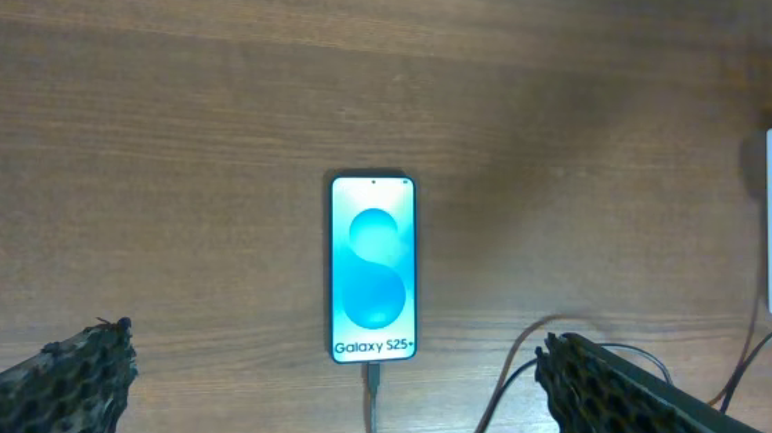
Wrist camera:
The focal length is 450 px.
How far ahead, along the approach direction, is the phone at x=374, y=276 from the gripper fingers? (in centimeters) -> That'd be 24.5 cm.
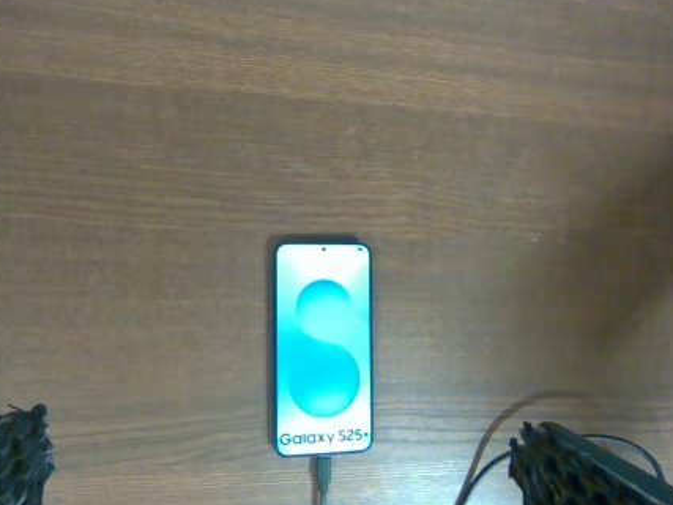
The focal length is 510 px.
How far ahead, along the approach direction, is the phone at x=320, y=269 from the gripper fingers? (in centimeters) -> That'd be 27.6 cm.
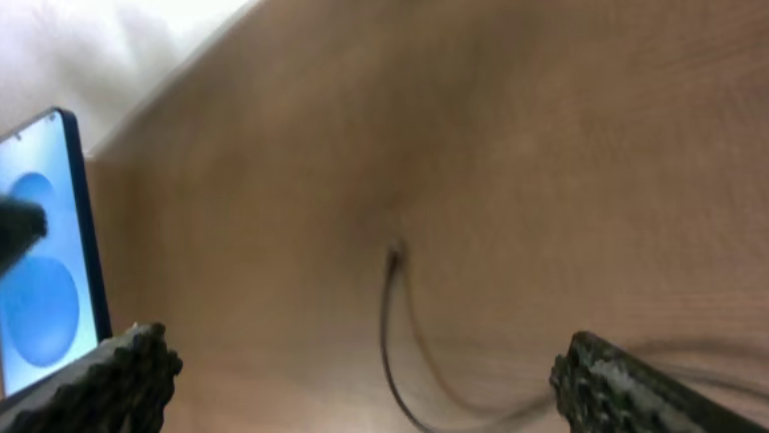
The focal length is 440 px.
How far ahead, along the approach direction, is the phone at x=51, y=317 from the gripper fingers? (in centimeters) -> That'd be 9.9 cm.
